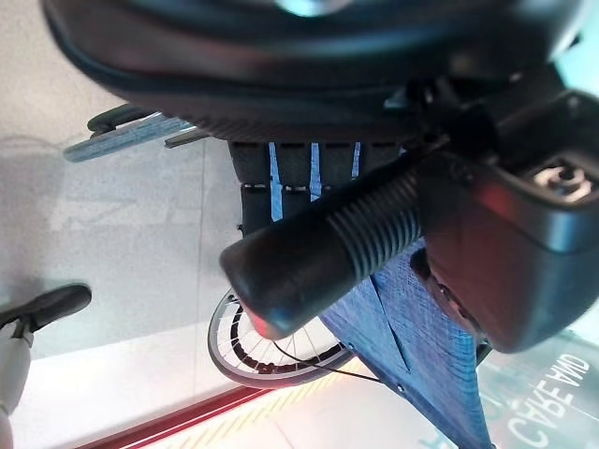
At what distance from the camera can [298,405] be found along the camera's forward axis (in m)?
1.178

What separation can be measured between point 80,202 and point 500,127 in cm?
79.9

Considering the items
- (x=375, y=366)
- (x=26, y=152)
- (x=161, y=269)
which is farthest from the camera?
(x=161, y=269)

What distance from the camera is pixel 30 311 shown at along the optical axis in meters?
0.586

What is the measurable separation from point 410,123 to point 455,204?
2.1cm

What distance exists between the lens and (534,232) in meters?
0.054

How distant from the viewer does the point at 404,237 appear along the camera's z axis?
0.085 meters

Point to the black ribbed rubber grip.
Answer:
(322, 247)

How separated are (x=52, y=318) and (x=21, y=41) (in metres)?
0.549

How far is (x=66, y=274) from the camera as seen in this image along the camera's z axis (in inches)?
25.33

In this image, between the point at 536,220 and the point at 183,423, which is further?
the point at 183,423

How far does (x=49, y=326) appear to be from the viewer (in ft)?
2.106

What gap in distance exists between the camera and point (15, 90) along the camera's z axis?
522mm

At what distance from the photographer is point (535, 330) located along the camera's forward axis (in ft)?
0.235

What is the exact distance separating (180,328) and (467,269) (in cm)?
92.0

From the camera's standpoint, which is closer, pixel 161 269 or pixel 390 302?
pixel 390 302

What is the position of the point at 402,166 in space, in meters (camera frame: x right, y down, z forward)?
(0.026, -0.020, 0.084)

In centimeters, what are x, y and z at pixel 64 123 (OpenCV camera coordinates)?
(-51.2, -23.1, 58.0)
